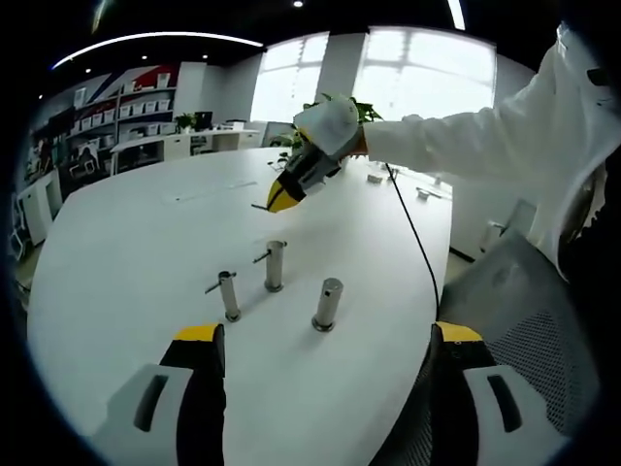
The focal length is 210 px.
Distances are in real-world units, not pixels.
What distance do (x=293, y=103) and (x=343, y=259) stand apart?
3.515 metres

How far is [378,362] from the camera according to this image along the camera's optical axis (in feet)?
0.622

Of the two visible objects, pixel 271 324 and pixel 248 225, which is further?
pixel 248 225

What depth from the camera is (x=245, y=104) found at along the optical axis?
360.3cm

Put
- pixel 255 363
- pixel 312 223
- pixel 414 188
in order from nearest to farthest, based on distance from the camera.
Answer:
pixel 255 363
pixel 312 223
pixel 414 188

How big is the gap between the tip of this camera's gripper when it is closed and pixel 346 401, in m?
0.103

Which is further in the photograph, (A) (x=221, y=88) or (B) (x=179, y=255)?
(A) (x=221, y=88)

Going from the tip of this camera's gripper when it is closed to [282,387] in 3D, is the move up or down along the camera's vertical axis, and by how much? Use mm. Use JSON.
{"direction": "down", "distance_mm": 82}

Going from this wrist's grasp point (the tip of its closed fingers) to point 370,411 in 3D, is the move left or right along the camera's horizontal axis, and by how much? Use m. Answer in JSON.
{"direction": "right", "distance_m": 0.040}

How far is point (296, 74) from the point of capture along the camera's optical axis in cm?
271.4

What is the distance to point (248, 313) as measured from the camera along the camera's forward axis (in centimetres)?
21.8

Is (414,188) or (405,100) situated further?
(405,100)

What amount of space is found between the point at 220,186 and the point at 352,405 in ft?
1.966

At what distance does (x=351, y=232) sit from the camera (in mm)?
437

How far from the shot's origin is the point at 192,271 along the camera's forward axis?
9.80 inches

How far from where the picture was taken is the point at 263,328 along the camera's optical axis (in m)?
0.205

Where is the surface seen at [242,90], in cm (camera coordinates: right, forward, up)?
(-187.4, 354.5, 333.7)

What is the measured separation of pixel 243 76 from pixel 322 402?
540.0 cm

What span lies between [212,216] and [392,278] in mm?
374

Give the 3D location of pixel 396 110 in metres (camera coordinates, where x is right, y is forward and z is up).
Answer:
(0.889, 2.070, 1.559)

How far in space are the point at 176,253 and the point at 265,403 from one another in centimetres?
26.1

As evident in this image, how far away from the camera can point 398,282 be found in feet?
1.045

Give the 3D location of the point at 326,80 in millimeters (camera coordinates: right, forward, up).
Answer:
(35, 2372, 2296)

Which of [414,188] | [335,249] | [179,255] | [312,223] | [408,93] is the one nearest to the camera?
[179,255]

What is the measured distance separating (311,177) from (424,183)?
4.125 ft

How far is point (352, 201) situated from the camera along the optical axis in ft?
2.006

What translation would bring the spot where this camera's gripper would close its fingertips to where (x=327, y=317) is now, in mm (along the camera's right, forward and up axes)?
(0, 93, -28)
